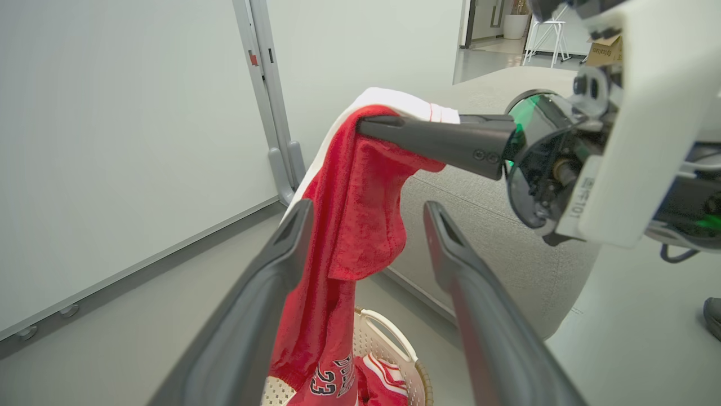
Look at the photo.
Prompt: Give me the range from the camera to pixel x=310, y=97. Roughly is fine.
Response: 86 centimetres

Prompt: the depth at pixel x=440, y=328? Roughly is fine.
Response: 59 centimetres

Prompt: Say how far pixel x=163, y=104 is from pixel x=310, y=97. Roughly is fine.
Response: 40 centimetres

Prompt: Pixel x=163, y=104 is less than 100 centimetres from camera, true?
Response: yes

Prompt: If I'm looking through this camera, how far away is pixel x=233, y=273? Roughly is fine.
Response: 74 centimetres

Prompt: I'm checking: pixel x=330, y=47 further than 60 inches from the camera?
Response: no

